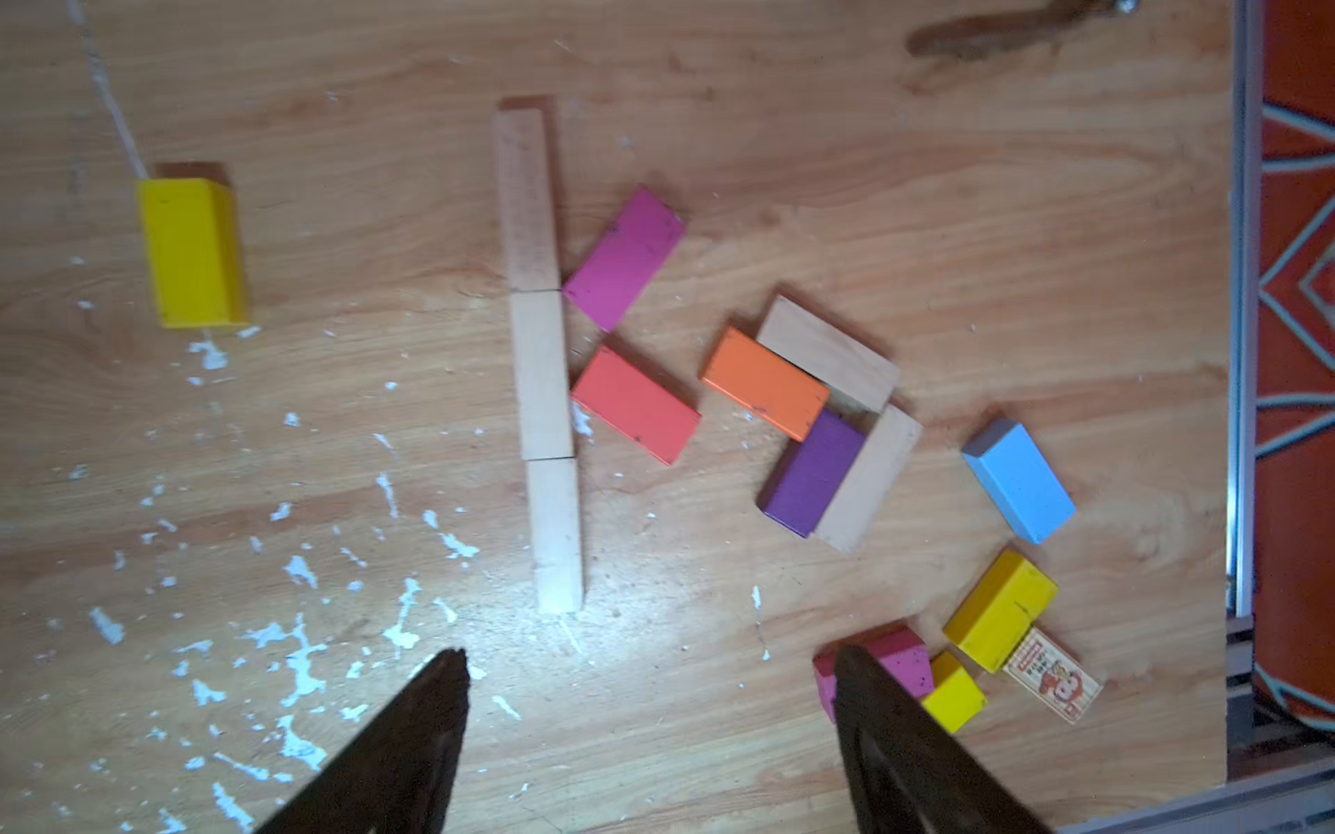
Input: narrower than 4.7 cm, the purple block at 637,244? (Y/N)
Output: Y
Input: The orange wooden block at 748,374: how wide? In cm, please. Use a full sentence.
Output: The width of the orange wooden block at 748,374 is 2.9 cm.
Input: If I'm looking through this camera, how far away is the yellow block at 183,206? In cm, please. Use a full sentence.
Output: Relative to the camera, the yellow block at 183,206 sits at a depth of 20.5 cm.
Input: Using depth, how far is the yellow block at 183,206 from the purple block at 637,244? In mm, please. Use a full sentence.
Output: The direct distance between the yellow block at 183,206 and the purple block at 637,244 works out to 201 mm.
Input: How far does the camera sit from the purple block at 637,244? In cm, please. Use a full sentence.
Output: In camera coordinates, the purple block at 637,244 has a depth of 22.2 cm.
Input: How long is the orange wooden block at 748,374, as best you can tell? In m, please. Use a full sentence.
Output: The object referred to as the orange wooden block at 748,374 is roughly 0.061 m long.
